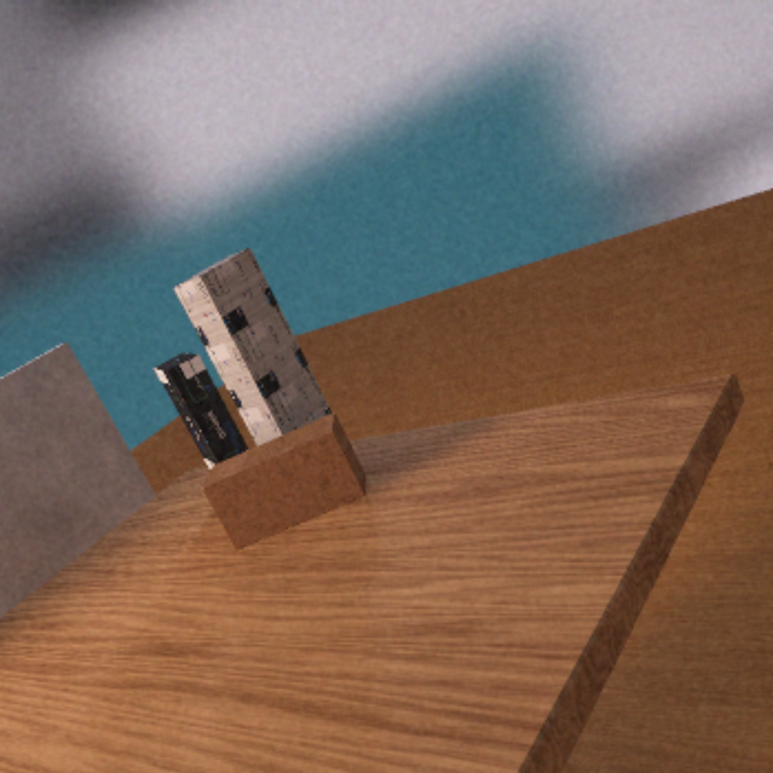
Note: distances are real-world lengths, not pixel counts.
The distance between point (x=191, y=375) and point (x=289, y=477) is 7.8 inches.
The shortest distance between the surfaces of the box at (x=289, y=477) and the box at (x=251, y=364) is 0.5 inches.
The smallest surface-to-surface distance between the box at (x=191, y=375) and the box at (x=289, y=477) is 2.9 inches.
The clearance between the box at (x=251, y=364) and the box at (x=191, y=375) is 2.0 inches.
